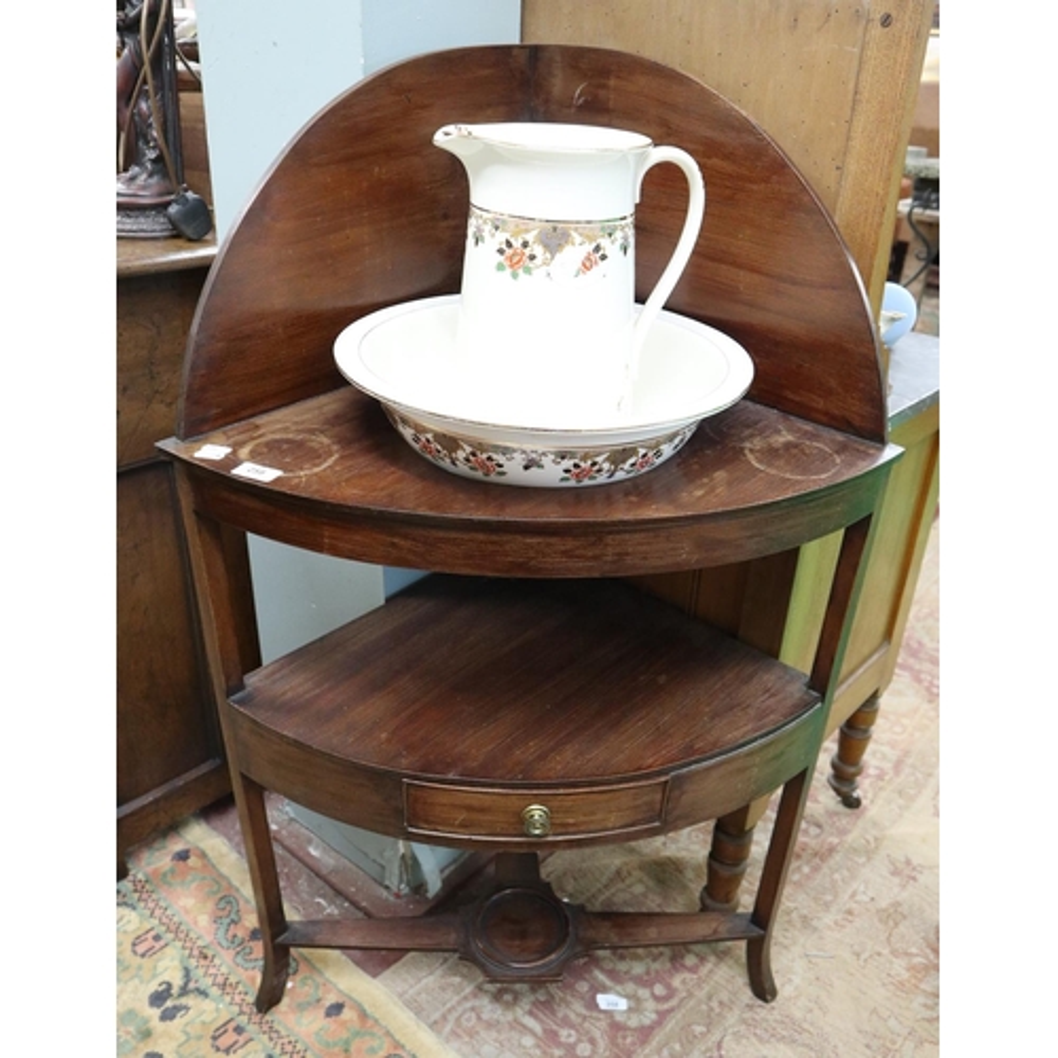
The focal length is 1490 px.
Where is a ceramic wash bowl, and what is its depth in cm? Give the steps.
Location: (525, 434)
Endpoints: (343, 375), (741, 396)
Span in pixels = √((741 − 343)² + (396 − 375)²) = 399 px
Real span ≈ 36.2 cm
Distance from the camera = focal length × real span ÷ span in pixels = 1490 × 36.2 ÷ 399 = 135.2 cm
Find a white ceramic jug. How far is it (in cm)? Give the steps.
Location: (557, 267)
Endpoints: (546, 426), (568, 125)
Span in pixels = √((568 − 546)² + (426 − 125)²) = 302 px
Real span ≈ 27.2 cm
Distance from the camera = focal length × real span ÷ span in pixels = 1490 × 27.2 ÷ 302 = 134.2 cm
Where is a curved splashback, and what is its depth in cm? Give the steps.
Location: (413, 235)
Endpoints: (229, 235), (838, 235)
Span in pixels = 838 − 229 = 609 px
Real span ≈ 60.4 cm
Distance from the camera = focal length × real span ÷ span in pixels = 1490 × 60.4 ÷ 609 = 147.8 cm
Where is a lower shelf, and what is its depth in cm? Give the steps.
Location: (521, 716)
Endpoints: (225, 720), (817, 712)
Span in pixels = √((817 − 225)² + (720 − 712)²) = 592 px
Real span ≈ 61.0 cm
Distance from the camera = focal length × real span ÷ span in pixels = 1490 × 61.0 ÷ 592 = 153.5 cm
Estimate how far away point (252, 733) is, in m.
1.514
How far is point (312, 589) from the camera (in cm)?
183.7
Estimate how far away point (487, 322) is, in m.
1.365
